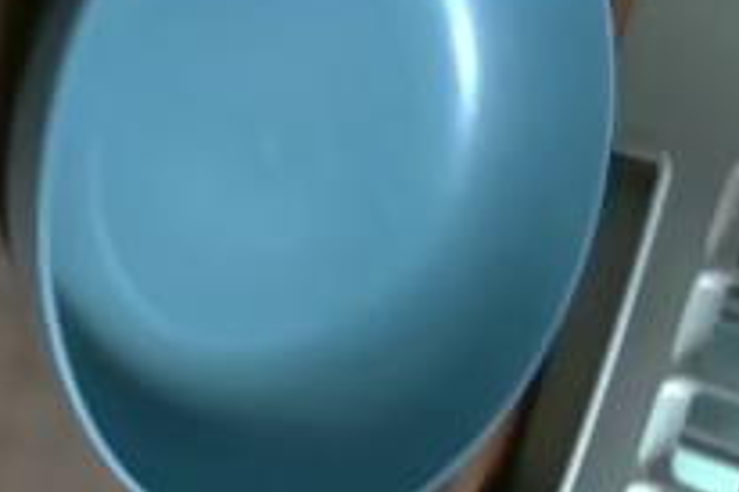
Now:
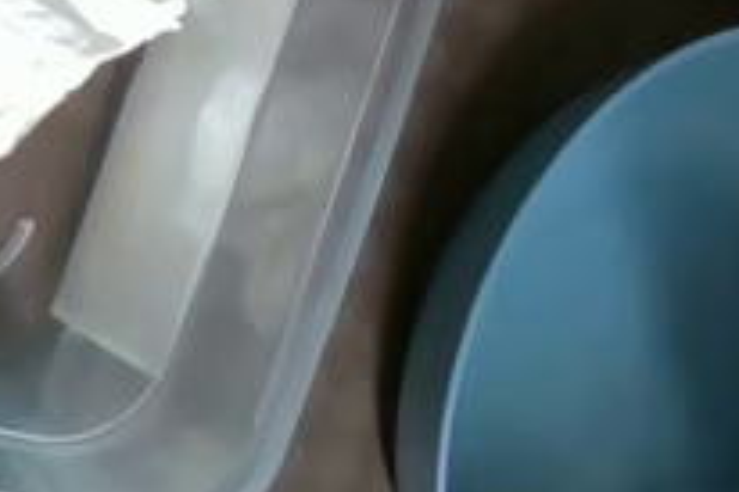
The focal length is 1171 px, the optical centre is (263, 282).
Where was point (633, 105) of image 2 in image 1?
out of view
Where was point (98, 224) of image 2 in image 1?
out of view
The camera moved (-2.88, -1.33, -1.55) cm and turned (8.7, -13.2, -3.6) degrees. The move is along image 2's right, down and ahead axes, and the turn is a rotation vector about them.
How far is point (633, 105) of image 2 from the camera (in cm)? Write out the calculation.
Match in image 1: out of view, so can't triangulate
Depth by eye ≈ 29.9 cm
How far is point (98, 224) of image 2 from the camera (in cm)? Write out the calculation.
Match in image 1: out of view, so can't triangulate
Depth by eye ≈ 24.6 cm
